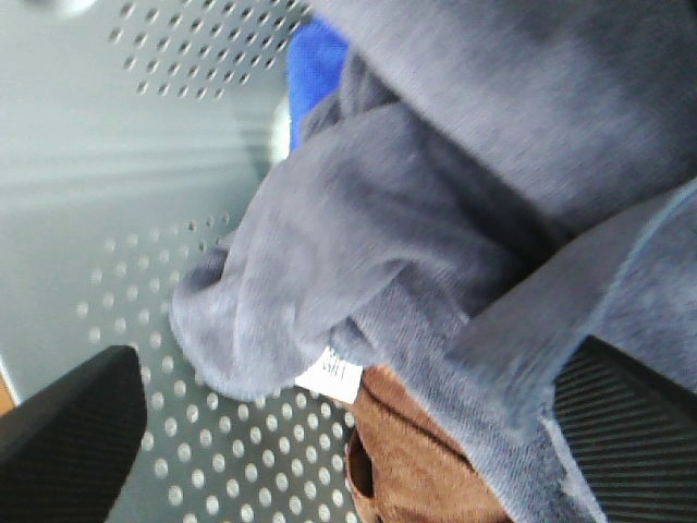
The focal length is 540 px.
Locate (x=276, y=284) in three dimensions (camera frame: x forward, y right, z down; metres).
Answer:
(0.176, -0.023, 0.015)

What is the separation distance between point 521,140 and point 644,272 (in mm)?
45

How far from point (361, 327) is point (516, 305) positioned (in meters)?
0.072

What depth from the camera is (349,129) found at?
0.167 meters

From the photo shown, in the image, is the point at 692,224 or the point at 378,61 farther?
the point at 378,61

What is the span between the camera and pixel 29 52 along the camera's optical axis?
18.0 centimetres

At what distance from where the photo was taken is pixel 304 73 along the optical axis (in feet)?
0.799

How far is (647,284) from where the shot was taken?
13.4 centimetres

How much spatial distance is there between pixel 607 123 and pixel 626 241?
36 mm

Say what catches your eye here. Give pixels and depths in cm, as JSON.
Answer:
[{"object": "brown cloth", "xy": [413, 469], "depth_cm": 22.0}, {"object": "bright blue cloth", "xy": [314, 65], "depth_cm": 23.7}, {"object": "slate blue-grey towel", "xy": [436, 218], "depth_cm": 16.1}, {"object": "grey perforated basket", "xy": [131, 162], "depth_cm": 24.5}]

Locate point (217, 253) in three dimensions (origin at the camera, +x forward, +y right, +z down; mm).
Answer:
(239, -57, 7)

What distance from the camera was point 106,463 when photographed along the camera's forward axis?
0.340ft

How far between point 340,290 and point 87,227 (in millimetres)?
120

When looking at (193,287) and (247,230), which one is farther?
(193,287)

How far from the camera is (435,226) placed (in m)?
0.159

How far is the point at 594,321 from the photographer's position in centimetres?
10.9

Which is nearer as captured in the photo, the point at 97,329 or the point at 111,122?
the point at 97,329

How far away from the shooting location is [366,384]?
0.696 ft
